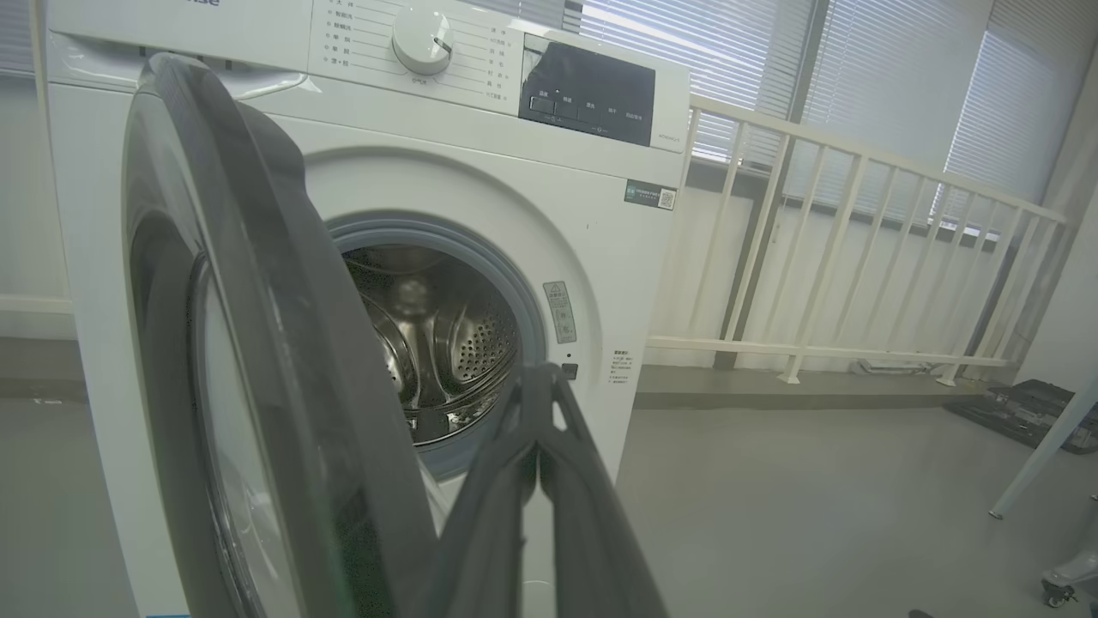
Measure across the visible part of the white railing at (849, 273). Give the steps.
Real span ≈ 80.2 cm
Edges: (828, 356), (880, 152)
Span in pixels = √((880 − 828)² + (356 − 152)²) = 211 px
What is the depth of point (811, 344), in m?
1.722
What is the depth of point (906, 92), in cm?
146.6
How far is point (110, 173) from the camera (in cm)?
34.8
